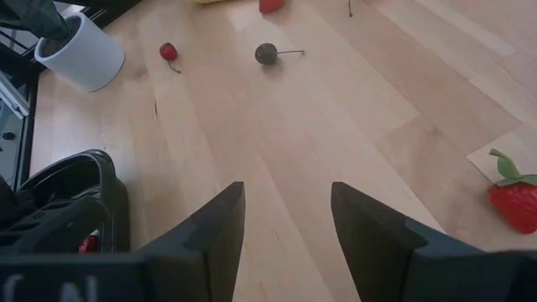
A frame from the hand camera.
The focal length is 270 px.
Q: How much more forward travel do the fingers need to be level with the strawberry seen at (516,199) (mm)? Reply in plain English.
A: The axial distance from the jaws to the strawberry seen at (516,199) is 50 millimeters.
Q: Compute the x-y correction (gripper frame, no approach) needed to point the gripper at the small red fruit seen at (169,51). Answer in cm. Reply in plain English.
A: To line the gripper up with the small red fruit seen at (169,51) in its own frame, it should move 15.1 centimeters left and 5.4 centimeters up.
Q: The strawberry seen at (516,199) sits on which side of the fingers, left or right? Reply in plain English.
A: To grasp the strawberry seen at (516,199), the jaws have to slide right.
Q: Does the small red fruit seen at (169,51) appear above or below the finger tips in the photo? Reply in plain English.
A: In the photo, the small red fruit seen at (169,51) is above the finger tips.
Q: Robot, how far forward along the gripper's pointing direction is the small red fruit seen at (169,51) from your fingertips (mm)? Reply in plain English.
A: Only counting the approach direction, the small red fruit seen at (169,51) is forward of the fingertip plane by 313 millimeters.
